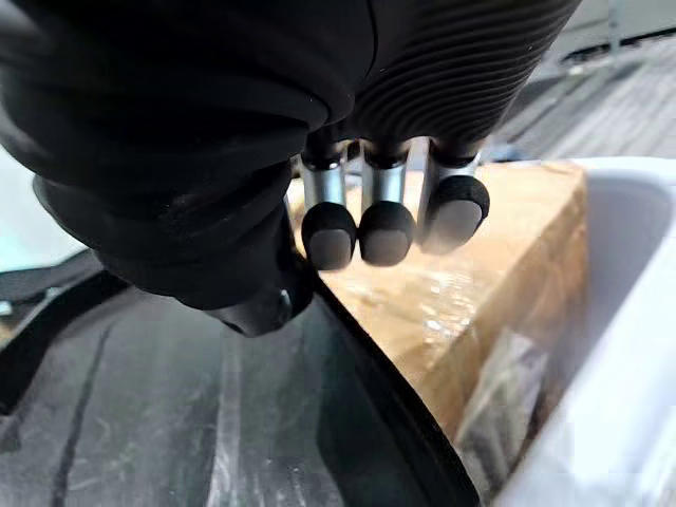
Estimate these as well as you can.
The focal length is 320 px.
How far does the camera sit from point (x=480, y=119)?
8.8 cm.
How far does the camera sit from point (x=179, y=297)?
8.0 cm.
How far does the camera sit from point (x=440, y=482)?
7.6 cm.
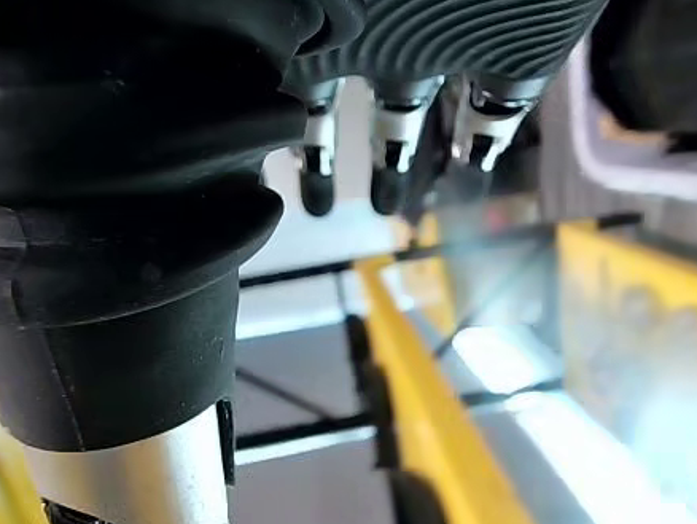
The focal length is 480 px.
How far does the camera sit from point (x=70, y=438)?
6.7 cm.
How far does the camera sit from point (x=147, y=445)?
7.2 cm.
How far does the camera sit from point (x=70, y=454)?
6.9 cm.
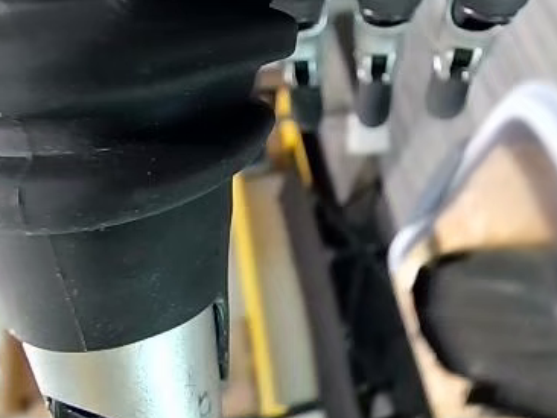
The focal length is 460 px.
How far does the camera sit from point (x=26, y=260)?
6.7 cm.
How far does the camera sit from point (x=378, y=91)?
17.0 cm.
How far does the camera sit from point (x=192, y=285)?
8.1 cm.
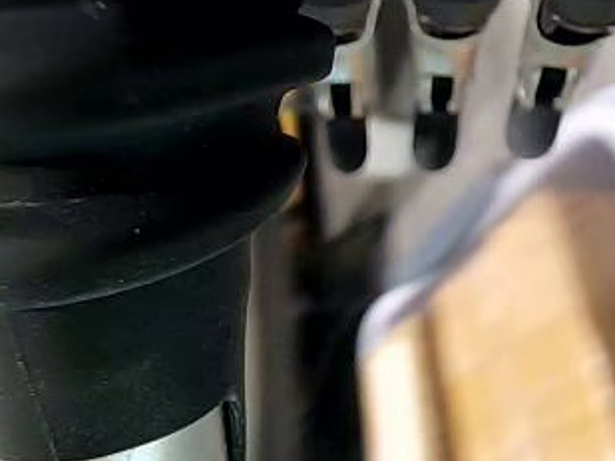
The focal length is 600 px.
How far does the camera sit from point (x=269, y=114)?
7.2 cm.
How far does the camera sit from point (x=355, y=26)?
12.9 cm.
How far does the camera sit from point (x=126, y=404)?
7.1 cm.
